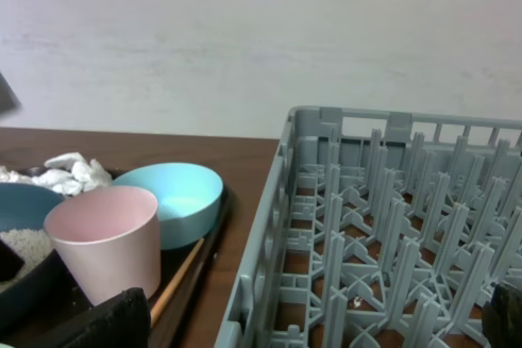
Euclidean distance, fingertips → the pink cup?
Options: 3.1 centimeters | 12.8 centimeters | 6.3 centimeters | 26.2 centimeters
26.2 centimeters
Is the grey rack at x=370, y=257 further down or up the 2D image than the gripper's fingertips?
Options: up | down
up
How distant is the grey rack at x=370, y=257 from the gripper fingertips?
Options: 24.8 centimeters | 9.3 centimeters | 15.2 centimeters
24.8 centimeters
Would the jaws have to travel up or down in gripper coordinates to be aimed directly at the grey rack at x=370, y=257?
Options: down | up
down
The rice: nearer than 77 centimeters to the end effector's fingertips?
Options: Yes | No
Yes
